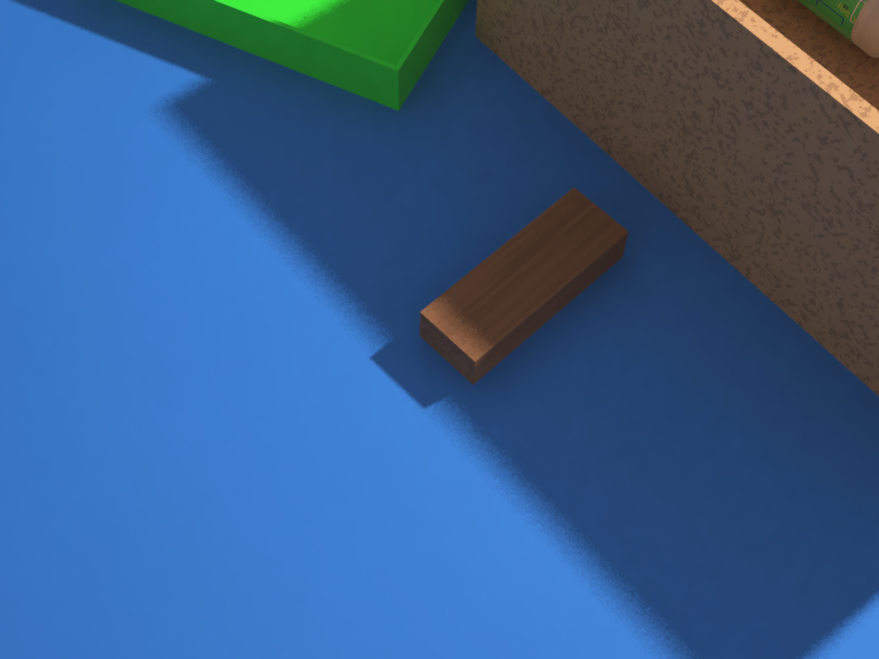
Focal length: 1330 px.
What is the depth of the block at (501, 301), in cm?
55.8
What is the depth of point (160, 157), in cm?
58.3
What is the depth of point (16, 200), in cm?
57.0
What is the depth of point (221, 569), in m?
0.489
